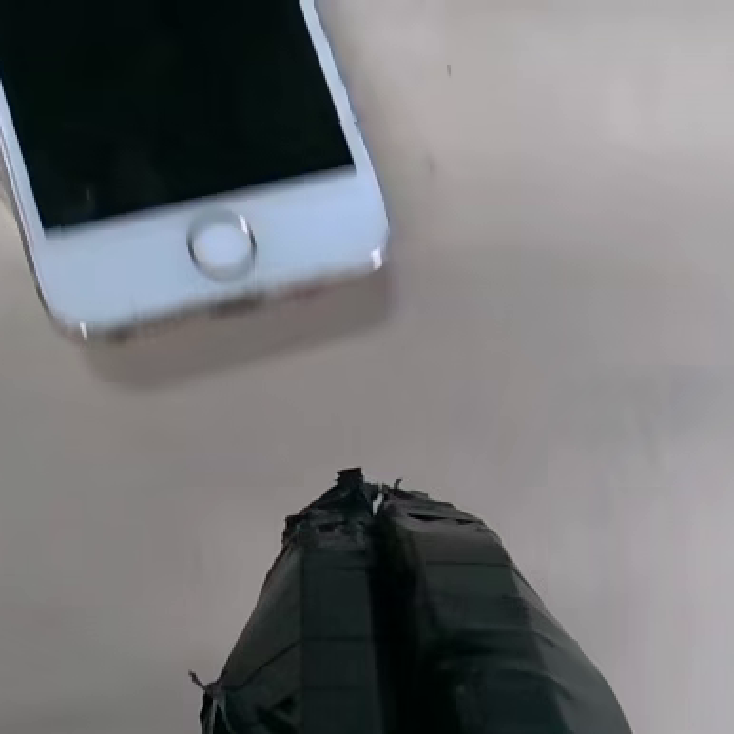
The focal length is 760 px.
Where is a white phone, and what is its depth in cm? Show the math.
Pixel: (175, 141)
Edges: (4, 172), (345, 91)
Span in pixels = √((345 - 4)² + (172 - 91)²) = 350 px
Physical span ≈ 5.9 cm
Distance = focal length × physical span / span in pixels = 760 × 5.9 / 350 = 12.8 cm
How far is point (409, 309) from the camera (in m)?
0.13
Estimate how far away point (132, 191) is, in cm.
12.1
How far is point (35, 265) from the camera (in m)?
0.12
